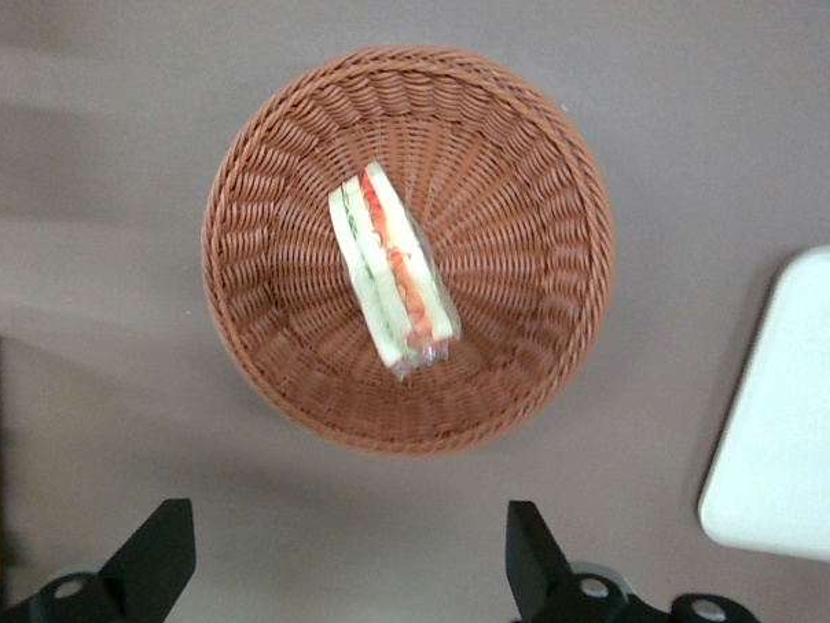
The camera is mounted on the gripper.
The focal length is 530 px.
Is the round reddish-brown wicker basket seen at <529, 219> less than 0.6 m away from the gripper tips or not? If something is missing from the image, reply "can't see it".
Yep
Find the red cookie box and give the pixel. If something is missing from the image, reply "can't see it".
can't see it
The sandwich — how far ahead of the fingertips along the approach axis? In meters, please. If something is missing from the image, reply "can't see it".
0.187 m
